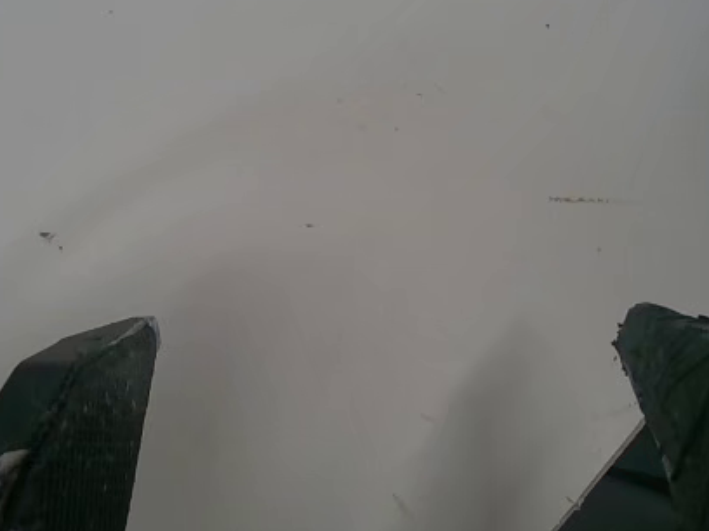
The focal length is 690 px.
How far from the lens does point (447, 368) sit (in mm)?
148

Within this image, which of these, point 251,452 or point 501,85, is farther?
point 501,85

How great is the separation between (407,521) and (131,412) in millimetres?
66

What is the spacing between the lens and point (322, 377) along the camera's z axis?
0.141 meters

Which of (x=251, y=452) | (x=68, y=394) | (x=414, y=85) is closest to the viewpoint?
(x=68, y=394)

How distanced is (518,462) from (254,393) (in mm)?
56

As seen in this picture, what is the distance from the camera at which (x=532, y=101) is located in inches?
7.15

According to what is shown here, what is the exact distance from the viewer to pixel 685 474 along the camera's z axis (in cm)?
8.5

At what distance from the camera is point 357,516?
5.17 inches

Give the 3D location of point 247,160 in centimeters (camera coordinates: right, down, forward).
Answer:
(-2.4, -2.4, 15.7)

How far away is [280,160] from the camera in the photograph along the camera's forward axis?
15.9 centimetres

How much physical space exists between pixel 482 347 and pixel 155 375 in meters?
0.069

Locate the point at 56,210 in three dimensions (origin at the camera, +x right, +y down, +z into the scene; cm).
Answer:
(-6.2, -1.1, 14.2)

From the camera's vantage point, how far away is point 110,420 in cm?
8.1

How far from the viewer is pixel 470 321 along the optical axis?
15.4 cm

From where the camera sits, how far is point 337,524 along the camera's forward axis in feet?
0.426

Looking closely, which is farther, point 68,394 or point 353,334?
point 353,334

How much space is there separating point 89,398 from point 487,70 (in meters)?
0.141

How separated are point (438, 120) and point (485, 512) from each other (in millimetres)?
93

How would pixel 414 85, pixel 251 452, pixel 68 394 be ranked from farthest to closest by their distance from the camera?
pixel 414 85
pixel 251 452
pixel 68 394

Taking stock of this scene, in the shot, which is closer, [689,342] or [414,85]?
[689,342]

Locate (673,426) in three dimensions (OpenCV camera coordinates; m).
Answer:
(0.041, 0.021, 0.088)

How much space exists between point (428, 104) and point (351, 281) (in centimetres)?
5.3
